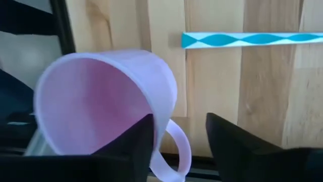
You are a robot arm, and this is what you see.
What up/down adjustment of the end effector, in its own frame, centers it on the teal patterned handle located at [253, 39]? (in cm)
Up by 4.9 cm.

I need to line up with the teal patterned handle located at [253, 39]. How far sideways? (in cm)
Right by 6.7 cm.

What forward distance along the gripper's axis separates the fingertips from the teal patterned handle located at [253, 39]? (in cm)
Around 5.6 cm.

